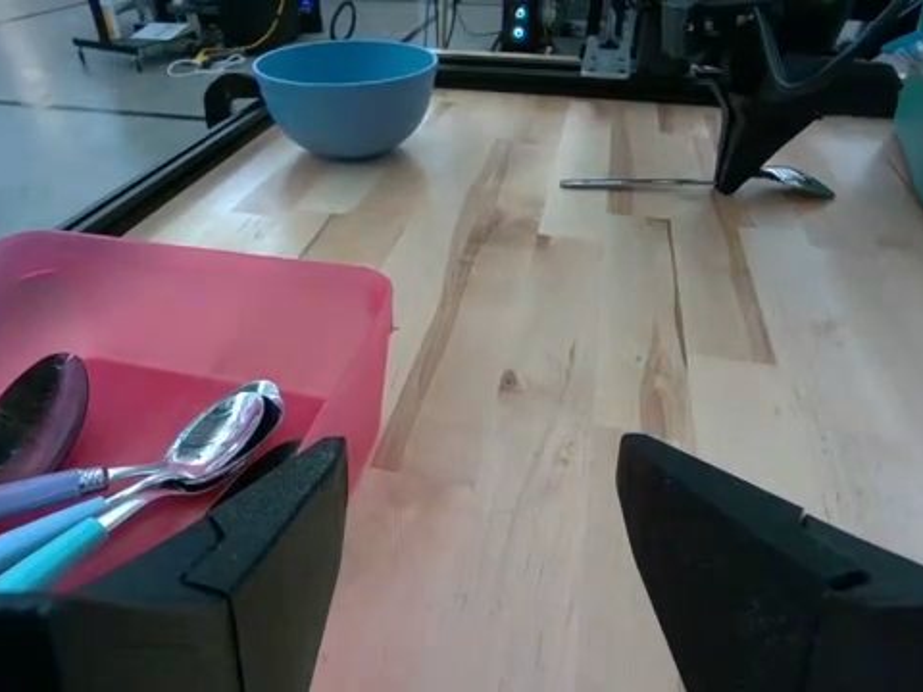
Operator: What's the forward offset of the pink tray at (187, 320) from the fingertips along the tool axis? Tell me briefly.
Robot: About 0.177 m.
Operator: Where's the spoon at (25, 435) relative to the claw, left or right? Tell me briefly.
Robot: The spoon at (25, 435)? left.
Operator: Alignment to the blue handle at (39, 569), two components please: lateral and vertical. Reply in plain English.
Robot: 0.134 m to the left and 0.078 m down in the tool frame.
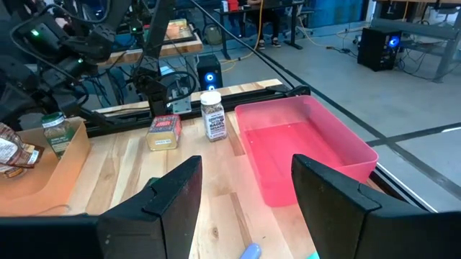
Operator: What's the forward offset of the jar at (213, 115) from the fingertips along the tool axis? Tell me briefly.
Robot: About 0.405 m.
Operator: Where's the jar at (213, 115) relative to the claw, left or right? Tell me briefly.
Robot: The jar at (213, 115)? left.
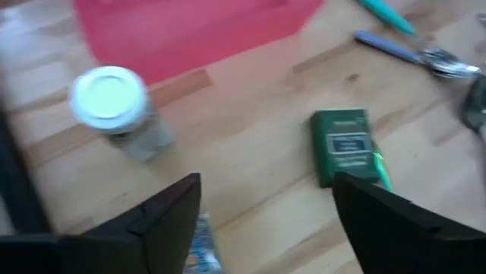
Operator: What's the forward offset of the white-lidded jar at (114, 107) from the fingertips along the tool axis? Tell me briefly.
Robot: About 0.056 m.
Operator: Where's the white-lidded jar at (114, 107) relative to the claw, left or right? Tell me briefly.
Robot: The white-lidded jar at (114, 107)? left.
